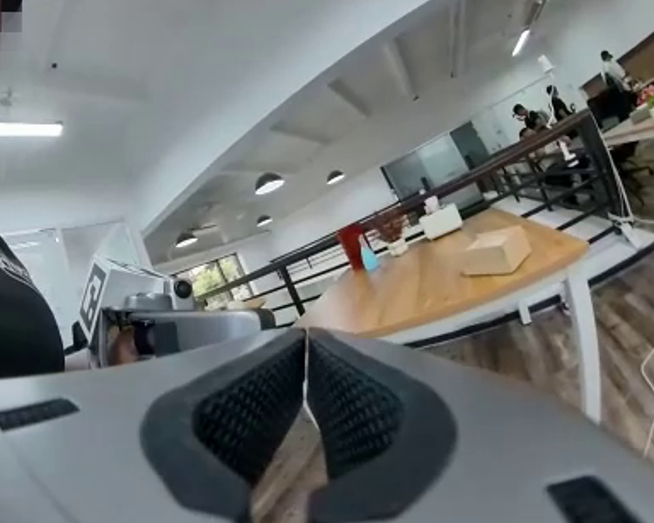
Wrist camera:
estimated depth of the holder at (x=496, y=256) ... 0.61 m
depth at the spot at (x=154, y=96) ... 2.38 m
closer to viewer the spot at (x=171, y=300) vs the spot at (x=92, y=222) ... the spot at (x=171, y=300)
farther from lens, the spot at (x=435, y=120) or the spot at (x=441, y=36) ... the spot at (x=435, y=120)
sensor-to-spot at (x=70, y=295) distance ... 2.12 m
the spot at (x=210, y=171) camera range ... 2.39 m
dist the holder at (x=496, y=256) to the spot at (x=435, y=120) ... 7.16 m
